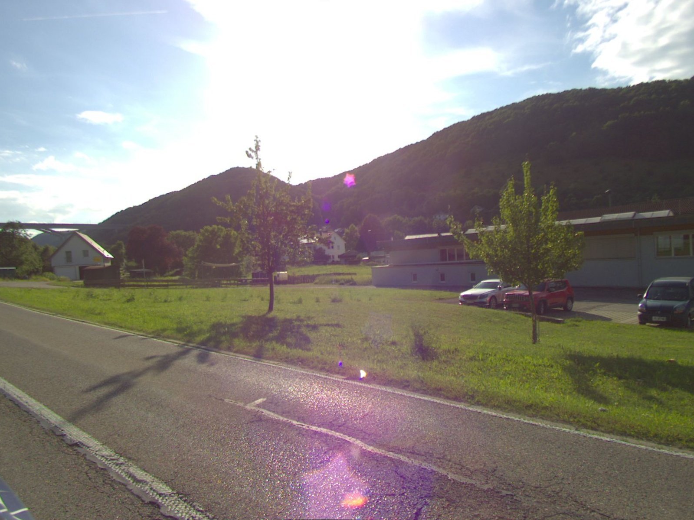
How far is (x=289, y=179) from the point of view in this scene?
17.5m

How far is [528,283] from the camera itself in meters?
11.3

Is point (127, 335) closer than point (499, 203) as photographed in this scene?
Yes

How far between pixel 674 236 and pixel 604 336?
19941 millimetres

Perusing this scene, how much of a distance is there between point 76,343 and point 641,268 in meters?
34.6

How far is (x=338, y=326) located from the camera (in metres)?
12.9

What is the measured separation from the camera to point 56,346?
7.59 metres

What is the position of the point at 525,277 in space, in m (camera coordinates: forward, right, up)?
(11.19, 4.49, -0.43)

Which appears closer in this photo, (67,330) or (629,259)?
(67,330)

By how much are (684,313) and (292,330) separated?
14.8m

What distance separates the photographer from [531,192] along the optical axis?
11253 mm

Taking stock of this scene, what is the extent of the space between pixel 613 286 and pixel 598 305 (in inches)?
361

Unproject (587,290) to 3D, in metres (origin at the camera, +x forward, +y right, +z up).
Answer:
(32.49, 17.50, -2.14)

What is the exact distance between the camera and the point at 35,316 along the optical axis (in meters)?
12.8

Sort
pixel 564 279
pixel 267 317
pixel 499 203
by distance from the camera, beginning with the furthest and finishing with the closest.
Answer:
pixel 267 317
pixel 499 203
pixel 564 279

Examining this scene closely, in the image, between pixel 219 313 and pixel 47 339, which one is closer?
pixel 47 339

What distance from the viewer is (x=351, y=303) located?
2293 centimetres

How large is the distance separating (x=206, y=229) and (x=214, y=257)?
5.42m

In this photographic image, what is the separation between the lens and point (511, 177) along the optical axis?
11213 mm

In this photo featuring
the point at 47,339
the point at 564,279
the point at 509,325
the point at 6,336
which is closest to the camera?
the point at 47,339

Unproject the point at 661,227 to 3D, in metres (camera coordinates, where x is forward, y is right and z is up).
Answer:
(30.25, 21.21, 2.17)

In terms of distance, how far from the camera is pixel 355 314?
16.6 meters

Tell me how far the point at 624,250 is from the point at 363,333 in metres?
28.4
